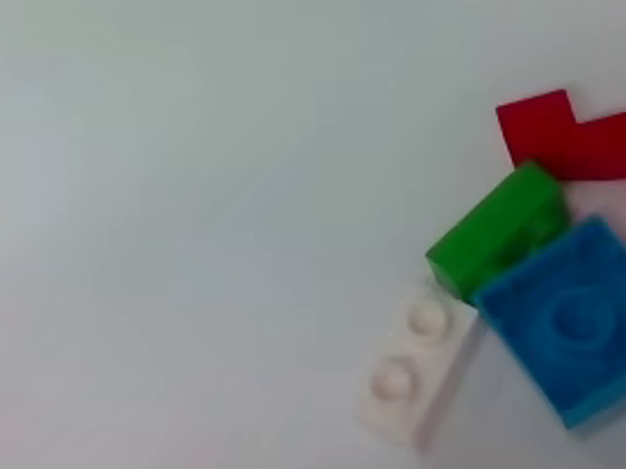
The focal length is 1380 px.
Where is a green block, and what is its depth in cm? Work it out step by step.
Position in the image: (522, 216)
Opposite edges: (441, 283), (557, 186)
Apparent size = √((557 - 441)² + (283 - 186)²) = 151 px
Physical size ≈ 3.2 cm
Distance = focal length · physical size / apparent size = 1380 · 3.2 / 151 = 29.2 cm
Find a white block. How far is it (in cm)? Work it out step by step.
Position in the image: (421, 364)
Opposite edges: (384, 439), (453, 299)
Apparent size = √((453 - 384)² + (439 - 299)²) = 156 px
Physical size ≈ 3.3 cm
Distance = focal length · physical size / apparent size = 1380 · 3.3 / 156 = 29.2 cm
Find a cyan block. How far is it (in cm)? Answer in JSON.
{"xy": [583, 316], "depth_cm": 28.0}
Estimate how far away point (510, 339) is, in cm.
28.3
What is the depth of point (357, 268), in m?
0.32
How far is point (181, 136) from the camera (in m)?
0.35
